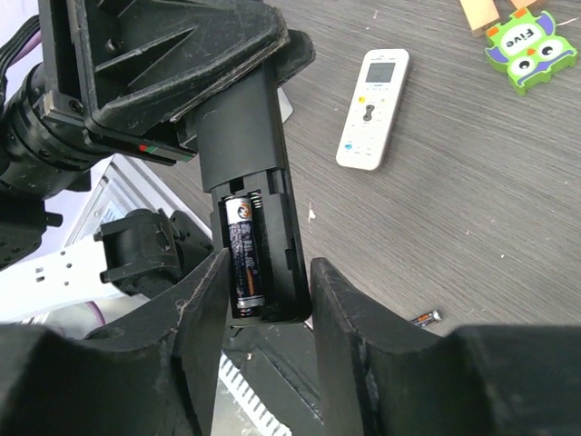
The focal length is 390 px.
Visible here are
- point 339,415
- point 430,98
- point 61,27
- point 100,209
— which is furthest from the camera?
point 100,209

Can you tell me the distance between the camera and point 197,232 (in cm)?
53.7

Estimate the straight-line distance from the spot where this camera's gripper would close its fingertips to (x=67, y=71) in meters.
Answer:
0.12

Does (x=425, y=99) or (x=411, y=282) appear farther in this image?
(x=425, y=99)

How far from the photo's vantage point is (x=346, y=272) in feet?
1.38

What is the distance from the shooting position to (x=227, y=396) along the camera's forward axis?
0.47 meters

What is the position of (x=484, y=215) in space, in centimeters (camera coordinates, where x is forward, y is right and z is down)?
(36.1, 17.6, -0.2)

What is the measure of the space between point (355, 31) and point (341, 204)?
212 millimetres

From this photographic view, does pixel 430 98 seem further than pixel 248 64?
Yes

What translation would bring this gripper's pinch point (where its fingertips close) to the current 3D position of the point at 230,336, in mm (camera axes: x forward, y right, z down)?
(327, -66, 127)

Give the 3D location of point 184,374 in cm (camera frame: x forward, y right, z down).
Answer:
(7.6, -2.1, 3.1)

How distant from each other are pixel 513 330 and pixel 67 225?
0.81m

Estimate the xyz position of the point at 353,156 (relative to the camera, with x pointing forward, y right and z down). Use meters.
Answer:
(0.416, 0.066, -0.065)

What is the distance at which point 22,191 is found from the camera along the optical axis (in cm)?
23.5

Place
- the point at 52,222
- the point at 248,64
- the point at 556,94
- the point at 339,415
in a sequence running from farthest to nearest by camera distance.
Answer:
the point at 556,94
the point at 52,222
the point at 248,64
the point at 339,415

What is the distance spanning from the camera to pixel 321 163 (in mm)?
461

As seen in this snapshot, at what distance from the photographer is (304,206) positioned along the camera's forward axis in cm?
46.2

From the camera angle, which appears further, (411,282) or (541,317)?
(411,282)

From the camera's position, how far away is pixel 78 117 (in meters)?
0.16

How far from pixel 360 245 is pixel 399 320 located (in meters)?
0.34

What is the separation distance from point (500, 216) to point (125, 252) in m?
0.36

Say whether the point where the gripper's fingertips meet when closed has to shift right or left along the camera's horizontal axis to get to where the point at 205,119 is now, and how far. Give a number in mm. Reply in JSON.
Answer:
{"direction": "left", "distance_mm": 26}

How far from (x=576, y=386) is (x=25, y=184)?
0.27 m

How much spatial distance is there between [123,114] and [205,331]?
99 millimetres

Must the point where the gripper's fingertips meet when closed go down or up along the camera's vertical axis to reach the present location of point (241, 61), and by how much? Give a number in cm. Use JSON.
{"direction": "up", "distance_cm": 7.4}

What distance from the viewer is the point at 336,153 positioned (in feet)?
1.49

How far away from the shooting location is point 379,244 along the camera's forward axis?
0.41m
